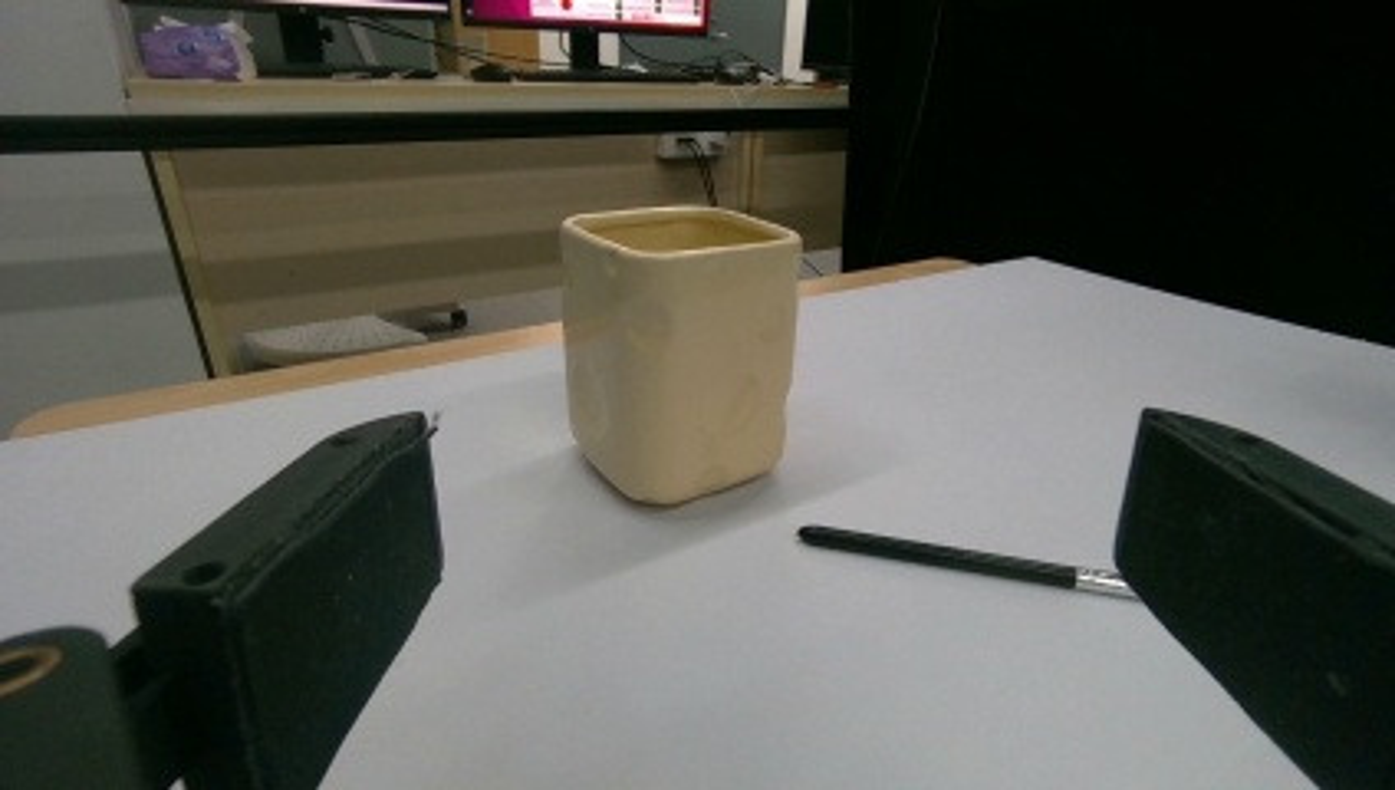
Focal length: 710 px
### If the cream square cup at (682, 350) and the thin black brush at (962, 554) traded places in a tray, with the thin black brush at (962, 554) moving to where the cream square cup at (682, 350) is, which way in the image would the thin black brush at (962, 554) move, left or right?
left

### Calling sorted(objects, key=lambda o: o.y) on pixel coordinates with y pointing down, which is first, the cream square cup at (682, 350) or the thin black brush at (962, 554)?
the cream square cup

### To widen the gap between the thin black brush at (962, 554) and the cream square cup at (682, 350) by moving only the cream square cup at (682, 350), should it be shoved right or left in the image?
left

